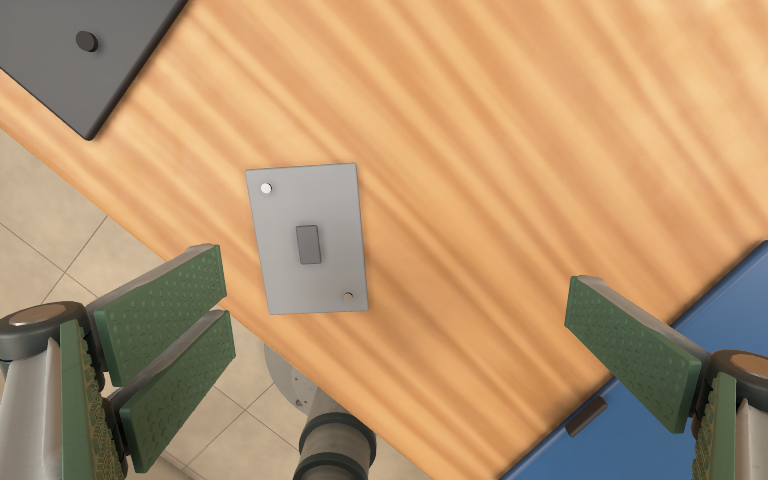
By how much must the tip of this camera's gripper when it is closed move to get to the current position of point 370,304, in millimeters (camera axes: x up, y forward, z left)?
(-14, 71, 15)

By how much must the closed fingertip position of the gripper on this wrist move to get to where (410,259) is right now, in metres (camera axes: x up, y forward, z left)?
(0.017, 0.061, -0.012)

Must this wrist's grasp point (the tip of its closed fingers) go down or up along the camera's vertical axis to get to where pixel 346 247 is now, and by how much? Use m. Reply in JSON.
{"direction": "up", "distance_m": 0.025}

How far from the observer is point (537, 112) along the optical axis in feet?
0.677

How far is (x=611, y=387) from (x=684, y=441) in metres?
0.073

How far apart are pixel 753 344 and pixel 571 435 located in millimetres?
132

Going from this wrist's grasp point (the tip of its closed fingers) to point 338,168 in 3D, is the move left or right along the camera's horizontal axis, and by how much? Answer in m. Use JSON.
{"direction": "left", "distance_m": 0.034}

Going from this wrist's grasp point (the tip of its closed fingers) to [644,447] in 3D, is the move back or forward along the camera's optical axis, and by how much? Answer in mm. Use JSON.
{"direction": "forward", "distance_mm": 86}

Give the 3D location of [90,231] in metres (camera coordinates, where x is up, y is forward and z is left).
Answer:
(0.025, 1.039, 0.859)

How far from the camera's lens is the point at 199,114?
0.701 feet

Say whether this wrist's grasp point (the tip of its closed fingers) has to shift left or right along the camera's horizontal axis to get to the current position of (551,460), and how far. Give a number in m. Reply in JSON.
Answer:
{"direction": "right", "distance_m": 0.119}

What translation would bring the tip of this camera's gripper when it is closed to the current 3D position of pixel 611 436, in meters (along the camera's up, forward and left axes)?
(-0.112, 0.084, -0.159)

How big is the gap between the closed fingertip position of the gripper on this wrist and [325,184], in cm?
9.0

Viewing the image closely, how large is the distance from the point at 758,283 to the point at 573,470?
178 millimetres

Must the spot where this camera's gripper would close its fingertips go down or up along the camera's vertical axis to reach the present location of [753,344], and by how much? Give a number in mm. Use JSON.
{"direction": "down", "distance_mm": 39}

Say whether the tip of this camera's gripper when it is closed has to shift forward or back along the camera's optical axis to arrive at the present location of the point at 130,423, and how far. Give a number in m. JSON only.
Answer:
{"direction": "back", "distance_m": 0.061}

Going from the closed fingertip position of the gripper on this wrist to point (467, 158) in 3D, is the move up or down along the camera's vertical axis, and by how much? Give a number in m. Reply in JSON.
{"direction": "up", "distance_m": 0.079}

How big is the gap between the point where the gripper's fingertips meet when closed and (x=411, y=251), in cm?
6.5

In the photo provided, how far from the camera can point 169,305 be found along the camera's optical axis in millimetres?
130

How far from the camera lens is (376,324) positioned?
248 millimetres
